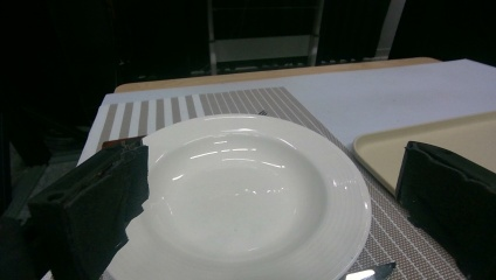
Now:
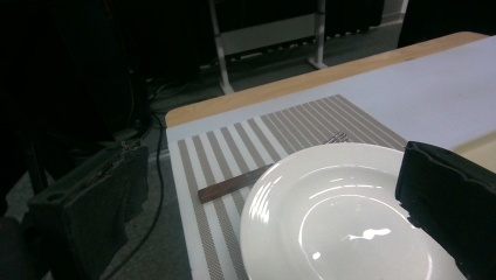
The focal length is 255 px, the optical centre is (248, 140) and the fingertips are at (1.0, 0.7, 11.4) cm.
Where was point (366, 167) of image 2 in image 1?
[267, 137]
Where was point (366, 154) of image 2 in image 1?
[270, 125]
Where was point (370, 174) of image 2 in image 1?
[270, 144]
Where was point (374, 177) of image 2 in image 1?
[273, 147]
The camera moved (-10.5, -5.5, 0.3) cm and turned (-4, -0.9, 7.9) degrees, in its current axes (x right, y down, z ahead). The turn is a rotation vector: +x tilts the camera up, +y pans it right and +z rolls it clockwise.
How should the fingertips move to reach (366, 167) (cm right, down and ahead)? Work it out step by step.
In image 1: (267, 137)
Lens distortion: small
Without the rotation = (267, 137) rotated by (4, 0.9, -7.9) degrees = (269, 116)
Shift in x = 269 - 366 = -97 px
Pixels from centre = 269 - 248 = 21 px
Depth = (focal length · move right - pixels from centre · move ahead) / shift = (255 · (-10.5) - 21 · 0.3) / (-97) = (-2677.5 - 6.3) / (-97) = -2683.8 / (-97) = 27.7 cm
Right of the camera ≈ 13.0 cm
Down from the camera ≈ 3.0 cm
From the fingertips = (right, down, depth) - fingertips = (13.0, 3.0, 27.7) - (1.0, 0.7, 11.4) = (12.0, 2.3, 16.3) cm
Is that point where the fingertips would close? no
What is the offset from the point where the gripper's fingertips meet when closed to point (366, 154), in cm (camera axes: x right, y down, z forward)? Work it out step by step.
In image 1: (270, 125)
Lens distortion: small
Without the rotation = (270, 125) rotated by (4, 0.9, -7.9) degrees = (271, 104)
Shift in x = 271 - 366 = -95 px
Pixels from centre = 271 - 248 = 23 px
Depth = (focal length · move right - pixels from centre · move ahead) / shift = (255 · (-10.5) - 23 · 0.3) / (-95) = (-2677.5 - 6.9) / (-95) = -2684.4 / (-95) = 28.3 cm
Right of the camera ≈ 13.3 cm
Down from the camera ≈ 1.6 cm
From the fingertips = (right, down, depth) - fingertips = (13.3, 1.6, 28.3) - (1.0, 0.7, 11.4) = (12.3, 0.9, 16.9) cm
Is that point where the fingertips would close? no
